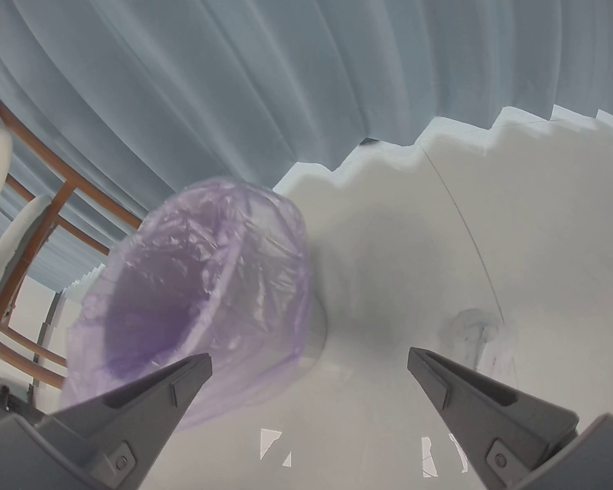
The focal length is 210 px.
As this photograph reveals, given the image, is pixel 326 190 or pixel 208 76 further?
pixel 326 190

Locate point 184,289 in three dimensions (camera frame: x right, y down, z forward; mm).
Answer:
(-156, 55, 249)

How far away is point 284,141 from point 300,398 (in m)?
0.552

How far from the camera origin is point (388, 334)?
27.9cm

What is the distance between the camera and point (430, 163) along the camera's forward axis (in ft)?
1.375

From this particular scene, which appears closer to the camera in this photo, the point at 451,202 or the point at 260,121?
the point at 451,202

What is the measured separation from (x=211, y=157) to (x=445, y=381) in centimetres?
64.9

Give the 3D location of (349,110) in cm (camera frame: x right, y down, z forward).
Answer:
(9.0, -29.1, 41.2)

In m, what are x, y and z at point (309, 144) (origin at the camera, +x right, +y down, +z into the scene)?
(0.006, -0.226, 0.458)

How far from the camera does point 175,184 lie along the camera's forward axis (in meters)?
0.501

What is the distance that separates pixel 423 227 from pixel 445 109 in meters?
0.331

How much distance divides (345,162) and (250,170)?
245 mm

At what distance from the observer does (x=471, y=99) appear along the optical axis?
33.7 cm

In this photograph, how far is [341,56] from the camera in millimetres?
335

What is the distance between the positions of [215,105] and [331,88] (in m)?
0.236

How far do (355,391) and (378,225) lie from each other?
0.284 m

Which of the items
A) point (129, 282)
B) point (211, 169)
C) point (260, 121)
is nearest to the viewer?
point (129, 282)

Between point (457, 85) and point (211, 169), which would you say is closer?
point (457, 85)

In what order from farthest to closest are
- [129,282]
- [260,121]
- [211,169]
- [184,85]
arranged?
[211,169]
[260,121]
[184,85]
[129,282]

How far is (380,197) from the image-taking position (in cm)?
42.6

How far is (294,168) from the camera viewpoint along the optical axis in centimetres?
57.2

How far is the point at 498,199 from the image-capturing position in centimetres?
30.5

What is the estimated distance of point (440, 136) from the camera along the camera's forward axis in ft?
1.485
